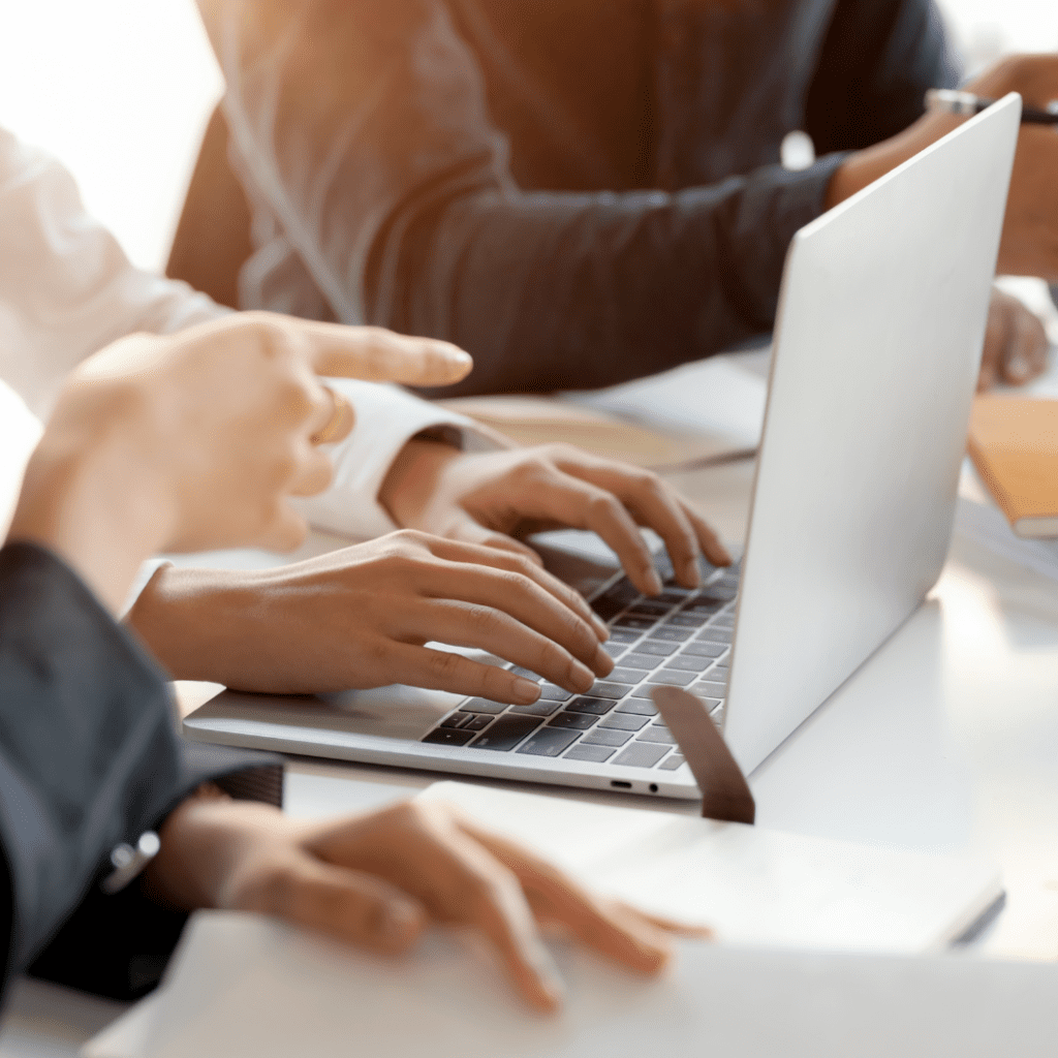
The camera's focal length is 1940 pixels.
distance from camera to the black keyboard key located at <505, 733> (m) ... 0.747
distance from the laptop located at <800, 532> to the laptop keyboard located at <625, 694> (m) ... 0.110
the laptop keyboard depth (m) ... 0.781
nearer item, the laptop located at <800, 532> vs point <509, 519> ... laptop located at <800, 532>
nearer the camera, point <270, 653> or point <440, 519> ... point <270, 653>
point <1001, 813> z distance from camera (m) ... 0.718
